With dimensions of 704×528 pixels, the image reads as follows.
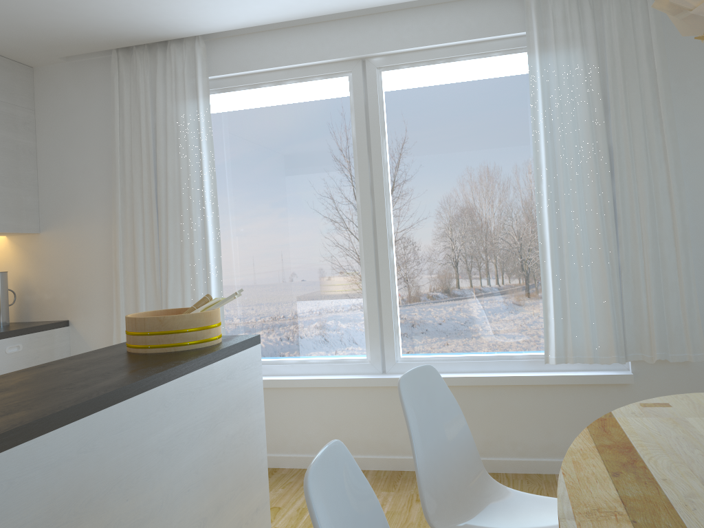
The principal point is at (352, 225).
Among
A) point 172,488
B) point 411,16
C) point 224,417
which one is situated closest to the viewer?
point 172,488

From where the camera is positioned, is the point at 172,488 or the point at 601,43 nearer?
the point at 172,488

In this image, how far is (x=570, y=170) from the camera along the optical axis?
328 cm

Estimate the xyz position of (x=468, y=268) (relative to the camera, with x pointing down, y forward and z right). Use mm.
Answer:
(252, 3572, 684)

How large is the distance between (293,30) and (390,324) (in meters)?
1.90

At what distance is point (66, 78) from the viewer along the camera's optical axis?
4.15 metres

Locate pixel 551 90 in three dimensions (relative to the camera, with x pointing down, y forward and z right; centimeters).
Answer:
(-75, 336, 110)

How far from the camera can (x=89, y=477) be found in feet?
5.06

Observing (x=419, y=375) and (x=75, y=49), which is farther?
(x=75, y=49)

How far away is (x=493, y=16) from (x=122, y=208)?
8.49 feet

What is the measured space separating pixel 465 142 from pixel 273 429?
2091mm

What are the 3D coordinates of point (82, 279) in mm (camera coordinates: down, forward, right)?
(361, 4081, -1805)

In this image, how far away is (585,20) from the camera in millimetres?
3312

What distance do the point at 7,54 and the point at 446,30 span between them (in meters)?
2.81

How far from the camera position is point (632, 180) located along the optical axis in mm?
3215

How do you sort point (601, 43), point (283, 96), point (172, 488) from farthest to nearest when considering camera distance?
point (283, 96) → point (601, 43) → point (172, 488)

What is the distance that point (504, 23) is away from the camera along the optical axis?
347 cm

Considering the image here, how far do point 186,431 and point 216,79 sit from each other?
2.55 meters

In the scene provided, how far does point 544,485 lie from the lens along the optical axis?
3187mm

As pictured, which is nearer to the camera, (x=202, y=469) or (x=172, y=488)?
(x=172, y=488)

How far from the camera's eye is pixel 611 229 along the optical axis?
10.5ft

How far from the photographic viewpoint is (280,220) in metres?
3.86

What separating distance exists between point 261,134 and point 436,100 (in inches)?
44.4
